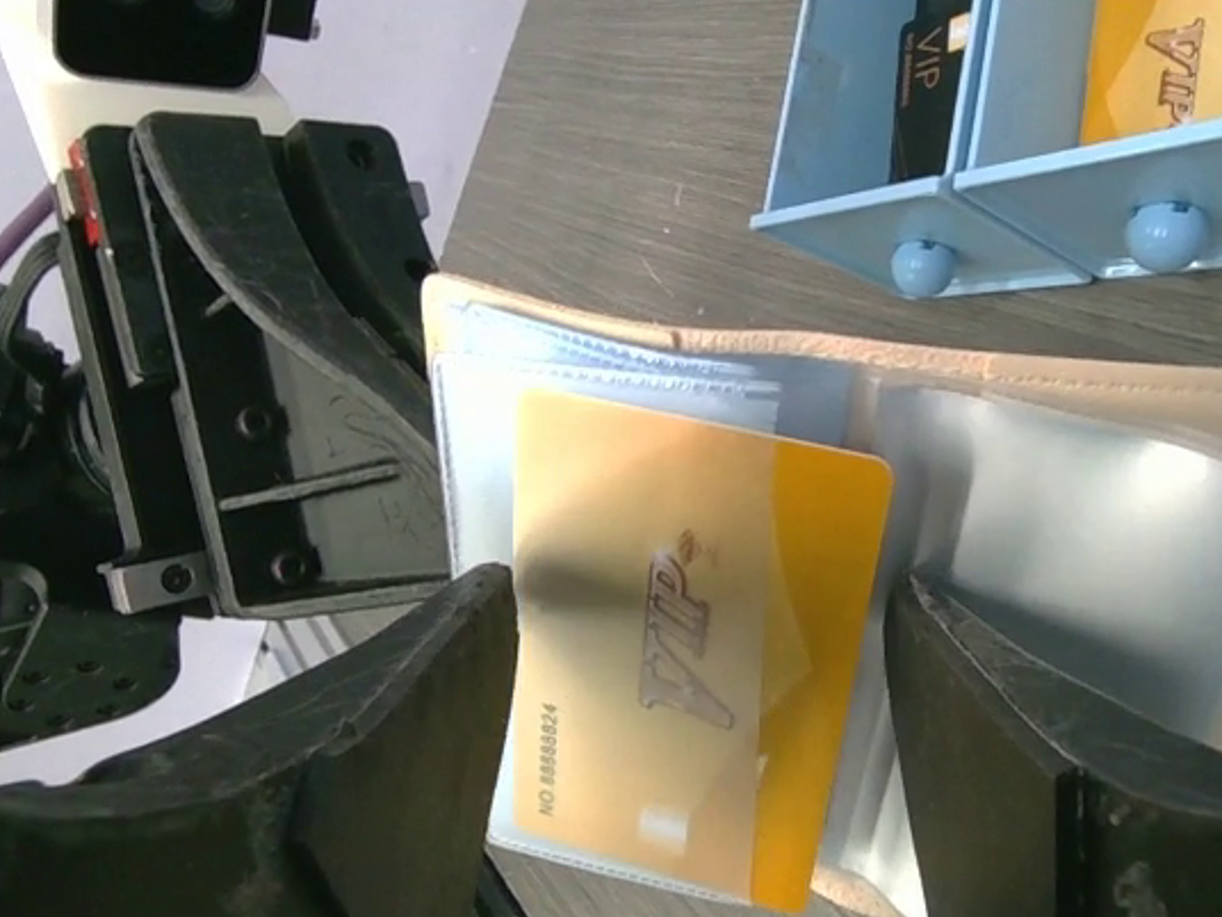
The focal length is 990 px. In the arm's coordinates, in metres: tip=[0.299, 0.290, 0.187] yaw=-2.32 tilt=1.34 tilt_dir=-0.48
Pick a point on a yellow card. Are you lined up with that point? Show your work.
Yellow card: pixel (696, 525)
Where the gripper would land if lowered straight down: (1185, 694)
Gap right in the image ≈ 0.012 m (measured parallel to the ground, though from here the point appears left of the landing spot)
Gap up in the image ≈ 0.005 m
Image right, in the arm's axes = (cos(yaw), sin(yaw)) = (cos(-2.32), sin(-2.32)) = (-0.681, -0.732)
Image up, in the arm's axes = (-sin(yaw), cos(yaw)) = (0.732, -0.681)
Move = gap right * image right + gap up * image up = 0.012 * (-0.681, -0.732) + 0.005 * (0.732, -0.681) = (-0.005, -0.012) m
Goal = tip + move = (0.299, 0.290) + (-0.005, -0.012) = (0.294, 0.278) m
Distance to move = sqrt((-0.005)^2 + (-0.012)^2) = 0.013 m
Lined up (within 0.02 m)? 0.013 < 0.02, so yes
